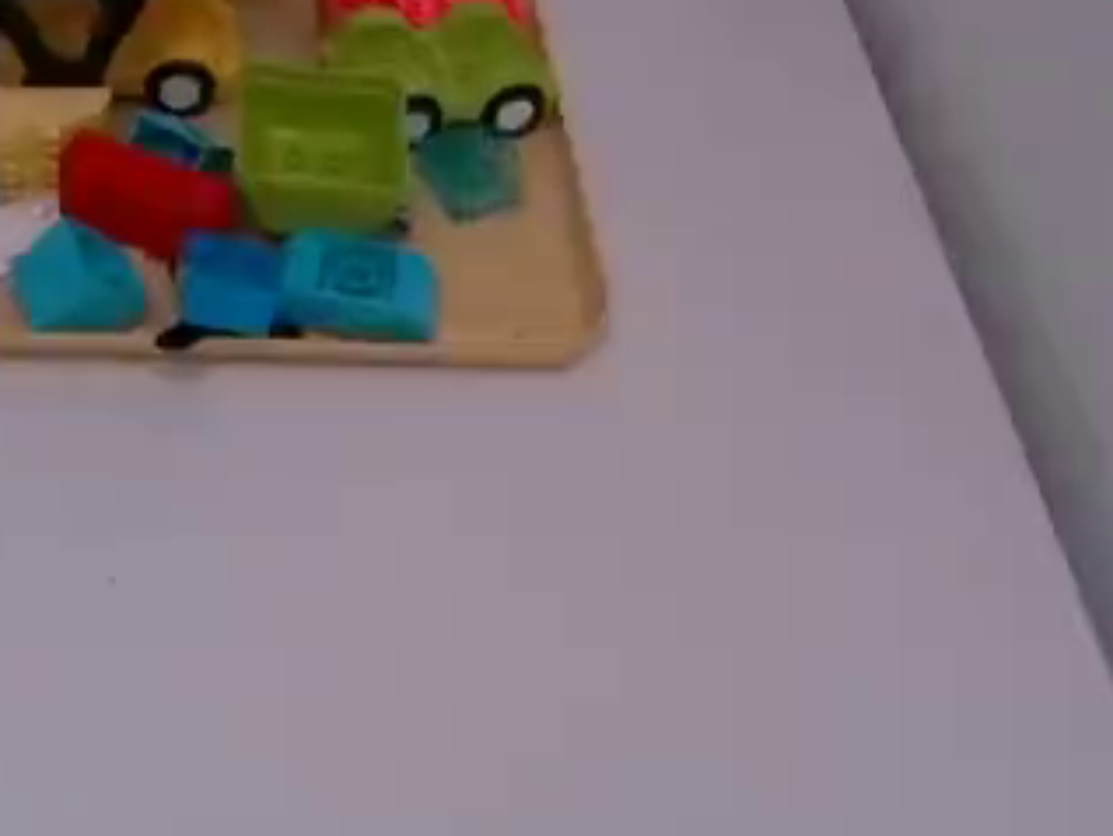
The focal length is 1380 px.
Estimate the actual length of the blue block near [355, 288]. 0.058 metres
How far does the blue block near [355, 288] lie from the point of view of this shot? 0.503 metres
